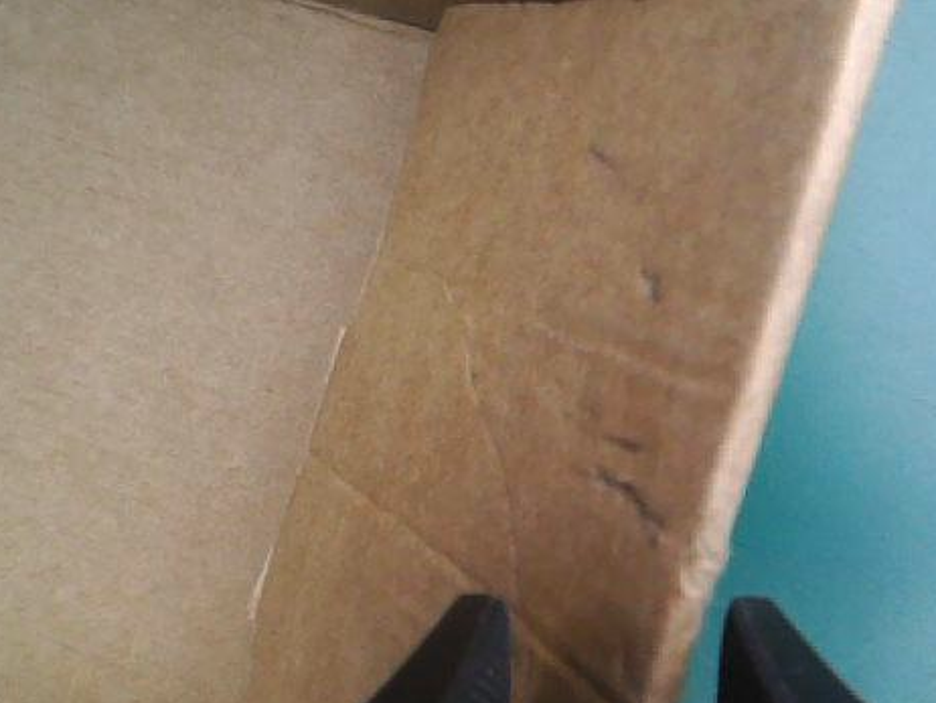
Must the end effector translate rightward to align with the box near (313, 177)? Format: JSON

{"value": false}

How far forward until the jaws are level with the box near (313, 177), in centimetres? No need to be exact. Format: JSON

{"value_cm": 12}

